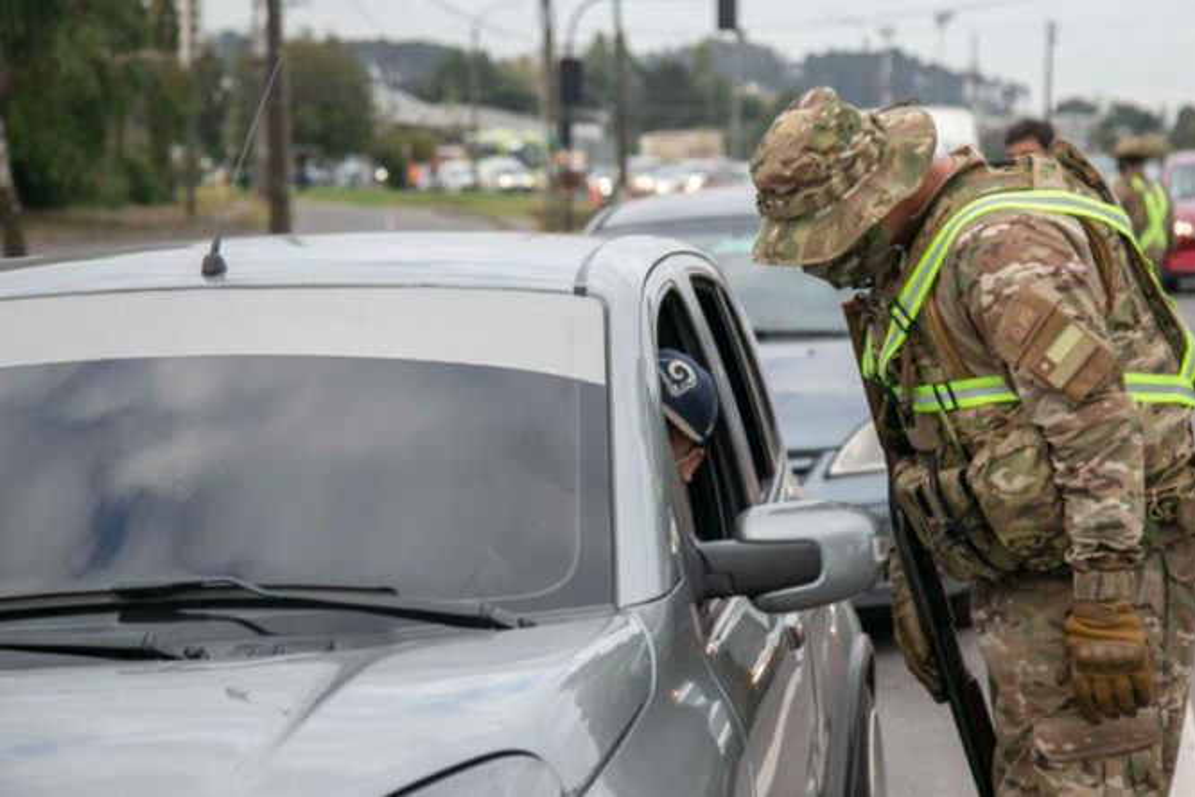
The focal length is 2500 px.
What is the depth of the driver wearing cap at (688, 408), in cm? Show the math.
Endpoints: (672, 348), (686, 484)
Actual size ≈ 25.3 cm
Apparent size = √((686 − 672)² + (484 − 348)²) = 137 px
Depth = focal length × actual size ÷ apparent size = 2500 × 25.3 ÷ 137 = 461.7 cm
